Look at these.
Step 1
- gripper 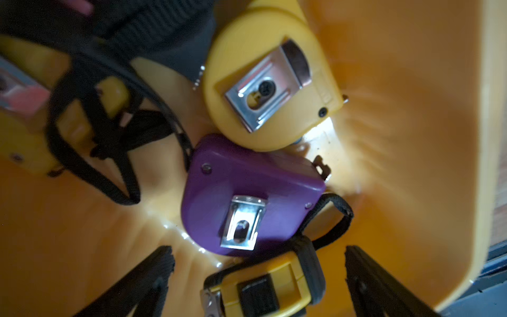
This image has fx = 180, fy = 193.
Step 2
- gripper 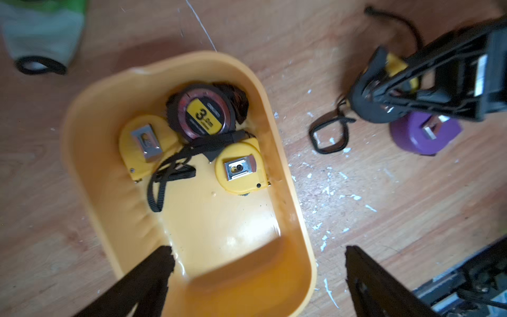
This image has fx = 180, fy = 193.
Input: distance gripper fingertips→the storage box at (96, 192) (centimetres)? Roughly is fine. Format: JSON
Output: {"result_cm": 14}
